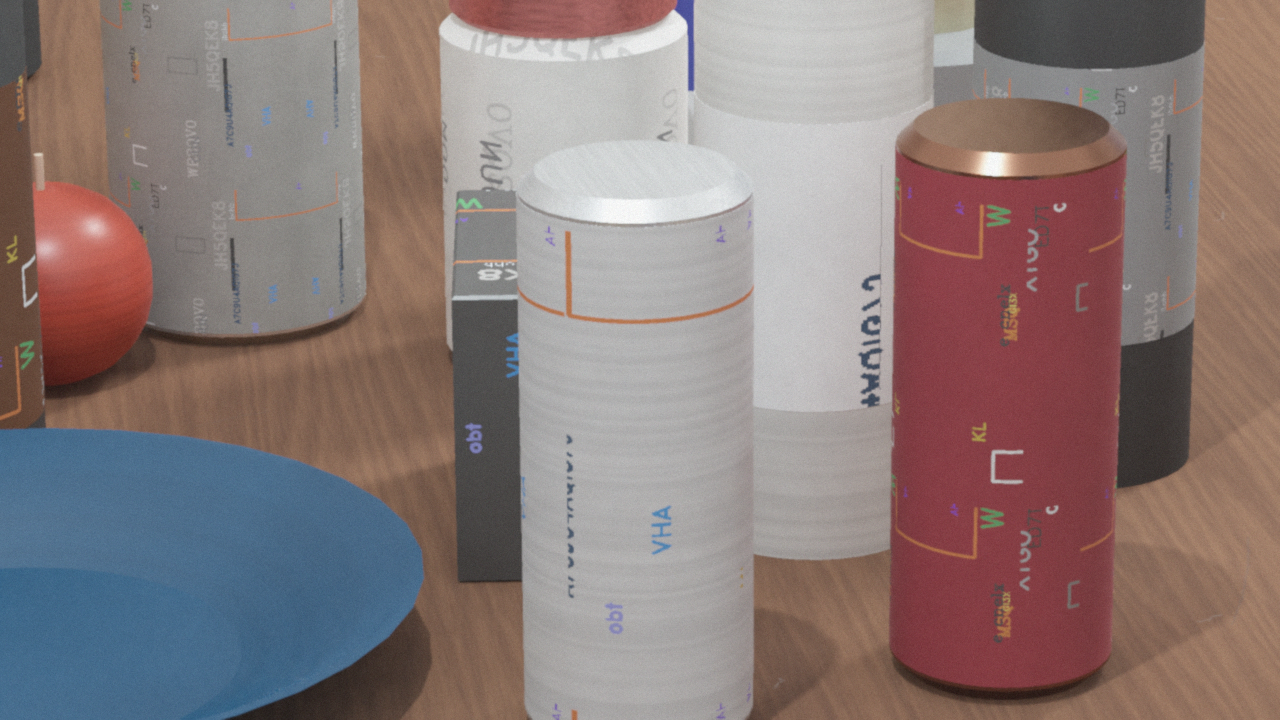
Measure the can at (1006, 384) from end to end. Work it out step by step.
True size ~ 14.0 cm
Opposite edges: (1000, 699), (1012, 98)
Apparent size = sqrt((1012 - 1000)**2 + (699 - 98)**2) = 601 px
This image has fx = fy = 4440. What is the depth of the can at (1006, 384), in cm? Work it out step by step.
Distance = focal length * true size / apparent size = 4440 * 14.0 / 601 = 103.4 cm
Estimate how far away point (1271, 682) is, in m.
1.051
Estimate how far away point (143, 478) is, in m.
1.132
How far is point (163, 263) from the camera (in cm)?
127.5
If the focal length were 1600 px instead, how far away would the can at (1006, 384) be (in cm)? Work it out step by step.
Distance = focal length * true size / apparent size = 1600 * 14.0 / 601 = 37.3 cm
